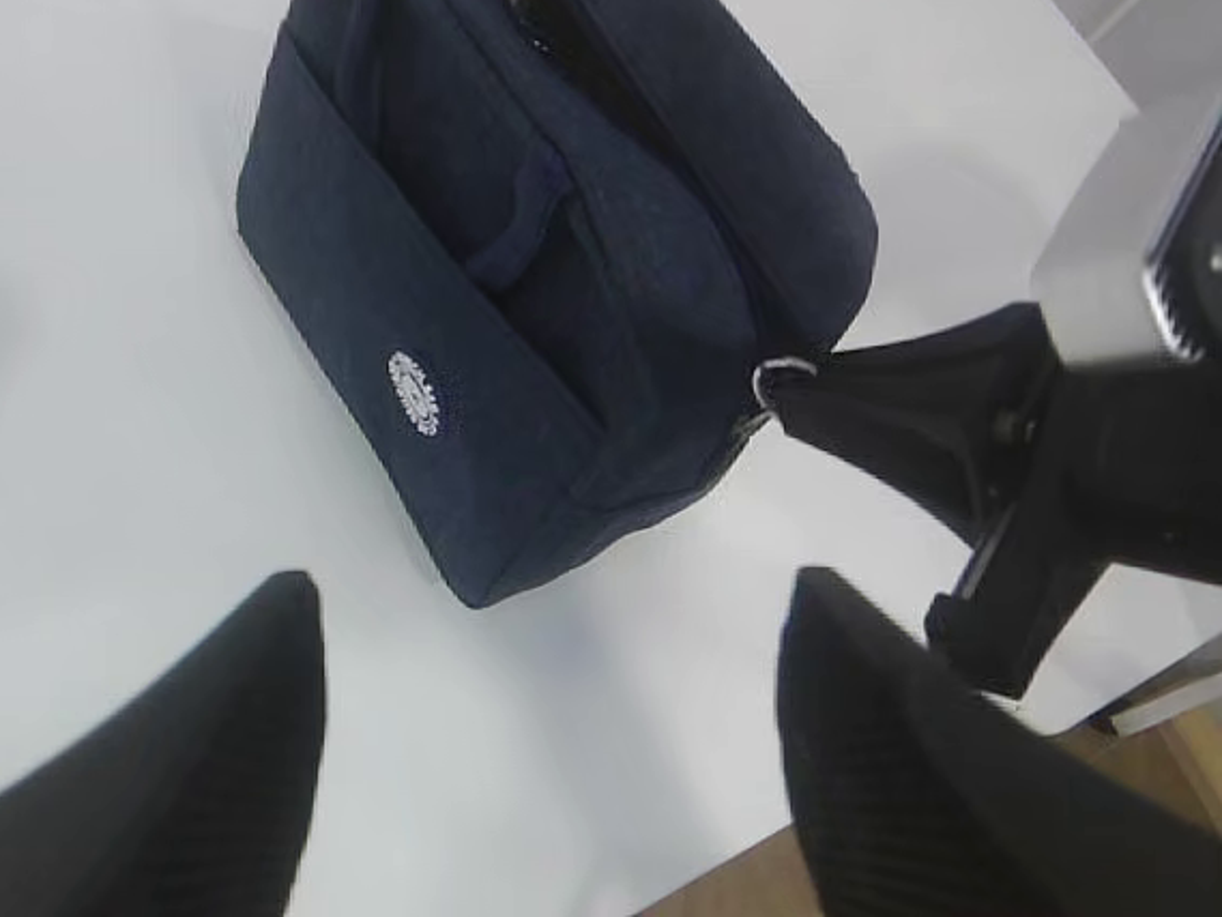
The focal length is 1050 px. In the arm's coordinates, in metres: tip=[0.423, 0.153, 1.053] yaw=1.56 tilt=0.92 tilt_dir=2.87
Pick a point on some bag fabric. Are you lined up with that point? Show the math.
Bag fabric: pixel (542, 202)
Spot straight below the gripper: (262, 855)
Gap right in the picture ≈ 0.035 m
Gap up in the picture ≈ 0.155 m
Picture right, in the arm's axes = (cos(yaw), sin(yaw)) = (cos(1.56), sin(1.56)) = (0.011, 1.000)
Picture up, in the arm's axes = (-sin(yaw), cos(yaw)) = (-1.000, 0.011)
Move = gap right · picture right + gap up · picture up = 0.035 · (0.011, 1.000) + 0.155 · (-1.000, 0.011) = (-0.155, 0.037) m
Goal = tip + move = (0.423, 0.153) + (-0.155, 0.037) = (0.268, 0.190) m
Distance to move = √((-0.155)² + 0.037²) = 0.159 m
Lined up (within 0.02 m)? 0.159 ≥ 0.02, so no
